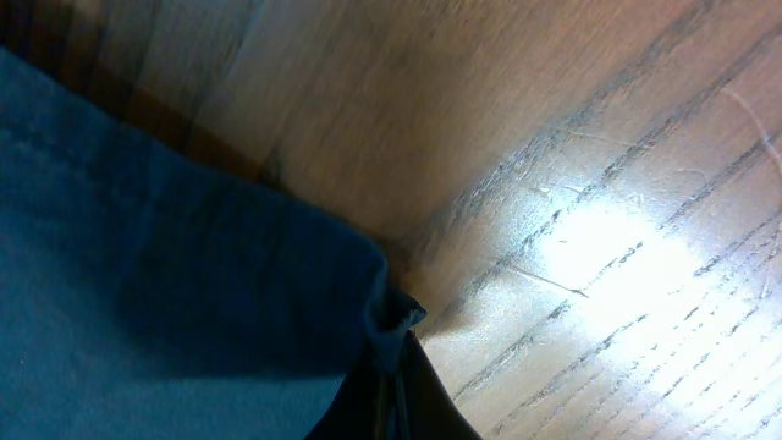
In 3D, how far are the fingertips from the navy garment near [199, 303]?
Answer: 1.9in
